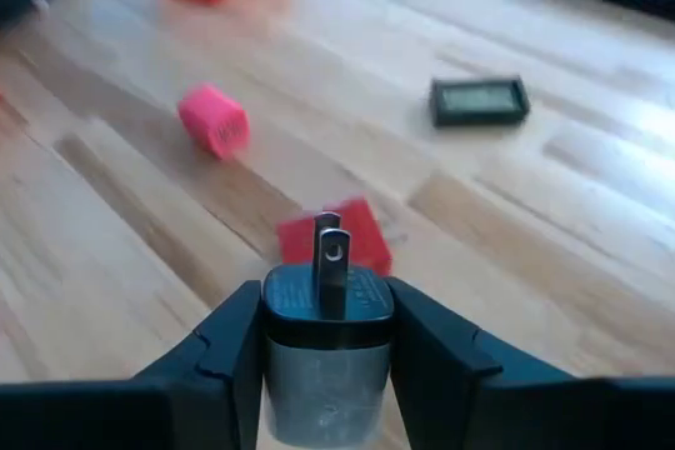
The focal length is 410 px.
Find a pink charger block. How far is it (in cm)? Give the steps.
Pixel: (214, 119)
Endpoints: (186, 97), (246, 145)
Apparent size = √((246 − 186)² + (145 − 97)²) = 77 px
True size ≈ 5.4 cm
Distance from the camera = focal length × true size / apparent size = 410 × 5.4 / 77 = 28.8 cm
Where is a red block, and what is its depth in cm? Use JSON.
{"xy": [370, 254], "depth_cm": 22.0}
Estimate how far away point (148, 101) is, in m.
0.345
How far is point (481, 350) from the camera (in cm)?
6.7
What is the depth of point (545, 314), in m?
0.219
